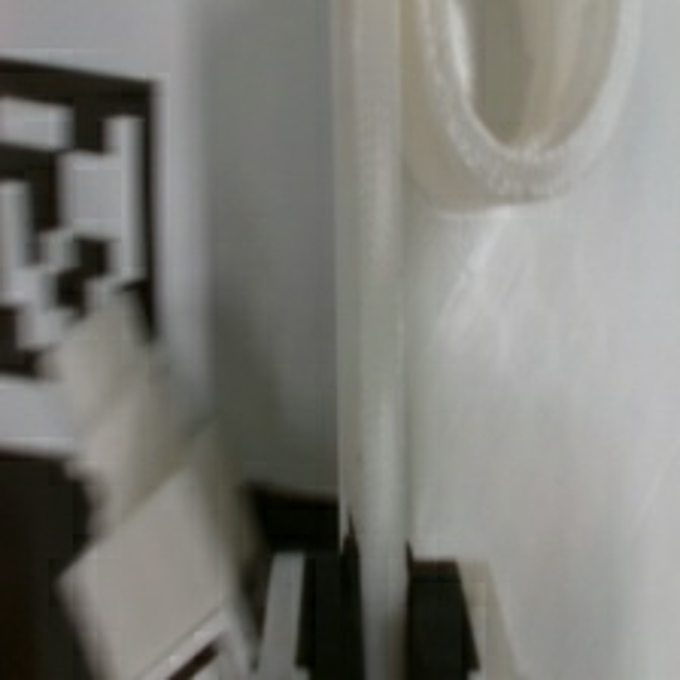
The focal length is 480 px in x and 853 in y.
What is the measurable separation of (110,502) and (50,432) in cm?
3.8

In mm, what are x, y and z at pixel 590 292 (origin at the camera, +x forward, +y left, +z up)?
(125, -64, 6)

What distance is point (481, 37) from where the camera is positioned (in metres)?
0.118

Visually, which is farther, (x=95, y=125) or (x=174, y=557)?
(x=95, y=125)

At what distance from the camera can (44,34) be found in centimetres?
12.2

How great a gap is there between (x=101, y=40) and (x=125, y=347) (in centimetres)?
4.7

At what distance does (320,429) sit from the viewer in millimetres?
132

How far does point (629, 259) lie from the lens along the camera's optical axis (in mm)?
124

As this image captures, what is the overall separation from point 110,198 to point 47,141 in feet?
0.059

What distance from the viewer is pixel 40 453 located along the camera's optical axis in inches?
5.19

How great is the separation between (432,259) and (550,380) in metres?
0.037

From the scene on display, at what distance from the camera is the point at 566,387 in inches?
4.97

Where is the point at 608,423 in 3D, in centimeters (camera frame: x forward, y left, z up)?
(12.7, -7.0, -1.3)

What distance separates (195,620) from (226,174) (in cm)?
6.2

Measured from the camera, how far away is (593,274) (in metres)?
0.124

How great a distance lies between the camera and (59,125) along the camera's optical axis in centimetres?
12.4

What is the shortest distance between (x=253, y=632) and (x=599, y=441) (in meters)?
0.093

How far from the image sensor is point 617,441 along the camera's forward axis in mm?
128

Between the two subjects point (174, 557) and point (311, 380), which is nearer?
point (174, 557)

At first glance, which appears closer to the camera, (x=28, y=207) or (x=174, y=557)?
(x=174, y=557)

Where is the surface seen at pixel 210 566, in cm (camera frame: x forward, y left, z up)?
(10.4, 2.9, -2.8)
